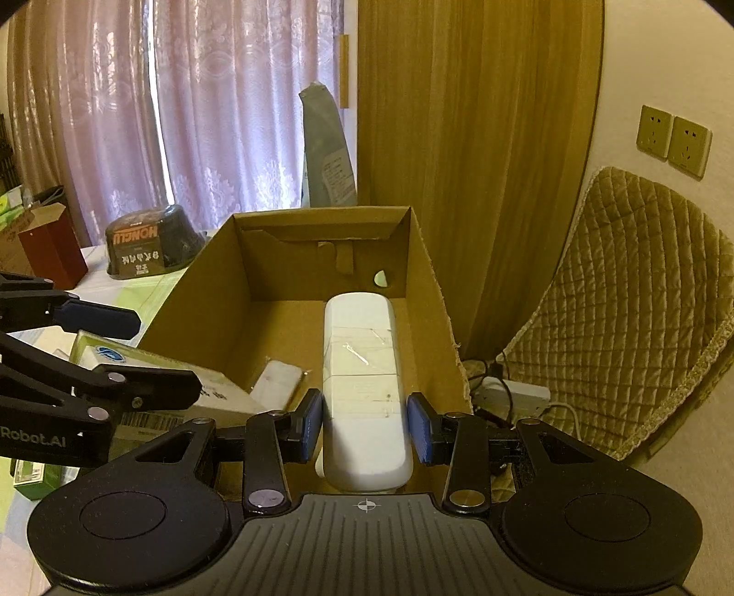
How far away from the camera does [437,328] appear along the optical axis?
239 millimetres

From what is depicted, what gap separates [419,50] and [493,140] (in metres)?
0.22

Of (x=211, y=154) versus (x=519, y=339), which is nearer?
(x=519, y=339)

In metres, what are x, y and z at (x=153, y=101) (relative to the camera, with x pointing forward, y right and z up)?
(1.026, -0.892, 0.909)

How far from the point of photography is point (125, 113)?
3.352ft

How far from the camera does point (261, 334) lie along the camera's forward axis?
1.292 feet

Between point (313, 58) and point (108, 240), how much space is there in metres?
1.05

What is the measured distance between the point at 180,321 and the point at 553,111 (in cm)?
71.5

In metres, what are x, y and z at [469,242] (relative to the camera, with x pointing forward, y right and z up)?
(0.702, 0.221, 0.160)

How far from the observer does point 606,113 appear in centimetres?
47.7

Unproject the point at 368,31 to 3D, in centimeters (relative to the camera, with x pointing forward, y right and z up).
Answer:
(42.2, 0.4, 47.1)

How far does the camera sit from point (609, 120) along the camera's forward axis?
0.48 m

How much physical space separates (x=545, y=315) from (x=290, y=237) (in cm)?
57.8

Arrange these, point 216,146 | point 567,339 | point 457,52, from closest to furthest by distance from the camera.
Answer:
point 457,52, point 567,339, point 216,146

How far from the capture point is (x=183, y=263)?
1.690 ft

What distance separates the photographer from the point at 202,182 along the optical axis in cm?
132.3

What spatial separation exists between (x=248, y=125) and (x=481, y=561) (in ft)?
4.97

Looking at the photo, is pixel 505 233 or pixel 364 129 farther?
pixel 505 233

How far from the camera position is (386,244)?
0.39m

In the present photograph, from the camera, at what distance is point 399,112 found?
0.52 metres

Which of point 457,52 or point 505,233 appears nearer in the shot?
point 457,52

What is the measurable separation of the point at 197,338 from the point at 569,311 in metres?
0.65

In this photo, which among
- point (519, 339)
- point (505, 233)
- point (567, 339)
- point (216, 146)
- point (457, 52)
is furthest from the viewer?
point (216, 146)
